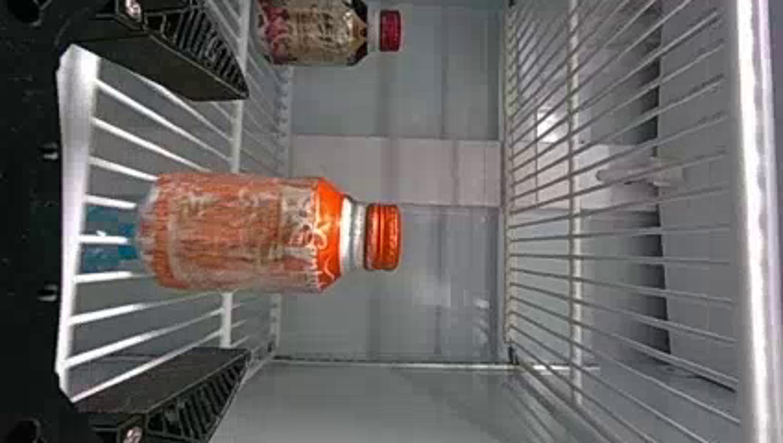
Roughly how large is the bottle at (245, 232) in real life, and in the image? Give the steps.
True size ≈ 12.8 cm
Edges: (139, 230), (399, 235)
Size in pixels = √((399 − 139)² + (235 − 230)²) = 260 px
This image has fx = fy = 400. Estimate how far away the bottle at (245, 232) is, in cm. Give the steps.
Distance = focal length × true size / size in pixels = 400 × 12.8 / 260 = 19.7 cm
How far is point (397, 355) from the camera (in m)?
0.497
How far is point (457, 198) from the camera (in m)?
0.499
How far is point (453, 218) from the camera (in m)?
0.506
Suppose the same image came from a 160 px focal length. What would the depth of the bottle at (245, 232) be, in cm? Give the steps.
Distance = focal length × true size / size in pixels = 160 × 12.8 / 260 = 7.9 cm
